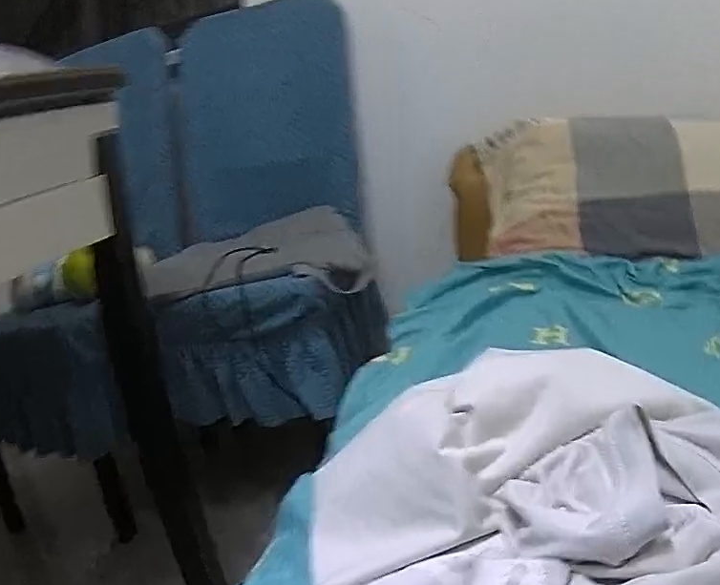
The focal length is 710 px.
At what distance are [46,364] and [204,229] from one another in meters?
0.501

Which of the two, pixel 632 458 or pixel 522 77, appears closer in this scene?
pixel 632 458

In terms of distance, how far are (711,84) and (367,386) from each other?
0.895m

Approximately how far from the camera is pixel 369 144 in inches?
59.87

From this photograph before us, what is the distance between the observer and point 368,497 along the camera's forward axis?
430 millimetres

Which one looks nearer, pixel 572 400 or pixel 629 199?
pixel 572 400

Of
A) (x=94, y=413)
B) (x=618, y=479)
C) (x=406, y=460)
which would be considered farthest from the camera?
(x=94, y=413)

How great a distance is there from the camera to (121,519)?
4.364 feet

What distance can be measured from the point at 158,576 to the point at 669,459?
3.462ft

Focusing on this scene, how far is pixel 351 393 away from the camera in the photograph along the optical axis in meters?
0.764

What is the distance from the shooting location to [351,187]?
1521 millimetres

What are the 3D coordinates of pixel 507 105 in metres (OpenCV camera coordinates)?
(0.273, -0.378, 1.361)

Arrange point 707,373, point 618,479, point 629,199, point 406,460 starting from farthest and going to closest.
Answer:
point 629,199 > point 707,373 > point 406,460 > point 618,479

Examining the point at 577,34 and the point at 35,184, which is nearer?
the point at 35,184

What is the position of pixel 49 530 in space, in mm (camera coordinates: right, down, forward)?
(-715, 476, 1421)

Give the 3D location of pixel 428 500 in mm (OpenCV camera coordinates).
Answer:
(37, 117, 387)

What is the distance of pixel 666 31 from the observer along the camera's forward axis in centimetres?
118.6

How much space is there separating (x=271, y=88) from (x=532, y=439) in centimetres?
129.9

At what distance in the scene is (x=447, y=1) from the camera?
1.364 metres

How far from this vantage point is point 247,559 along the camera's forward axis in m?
1.189

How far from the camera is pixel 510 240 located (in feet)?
3.653

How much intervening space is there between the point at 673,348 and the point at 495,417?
35.7 centimetres

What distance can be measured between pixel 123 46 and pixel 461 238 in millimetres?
975
